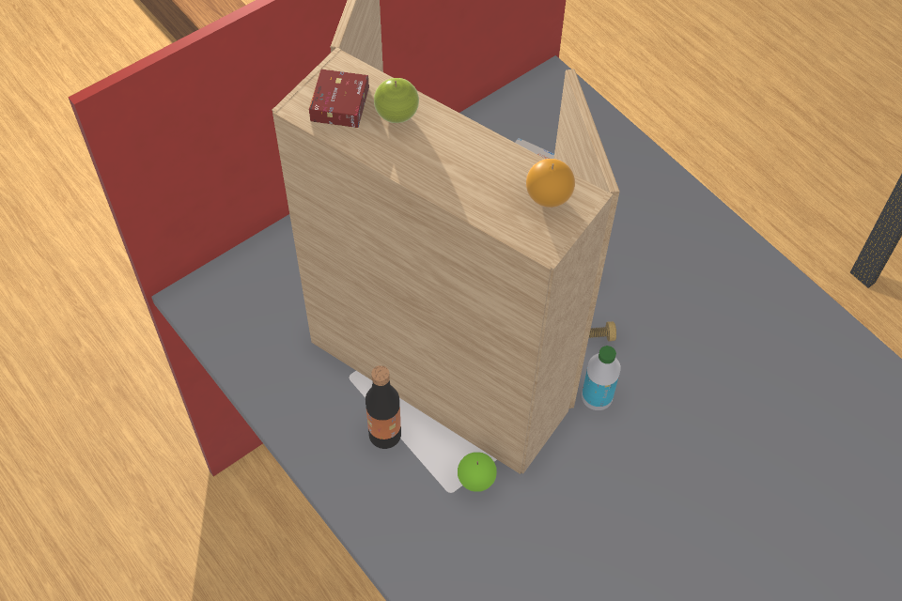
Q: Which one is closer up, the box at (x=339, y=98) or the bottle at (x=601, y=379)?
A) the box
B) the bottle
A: A) the box
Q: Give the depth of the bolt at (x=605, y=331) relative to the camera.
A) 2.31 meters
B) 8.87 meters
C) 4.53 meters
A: A) 2.31 meters
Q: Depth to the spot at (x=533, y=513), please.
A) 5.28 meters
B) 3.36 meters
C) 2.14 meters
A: C) 2.14 meters
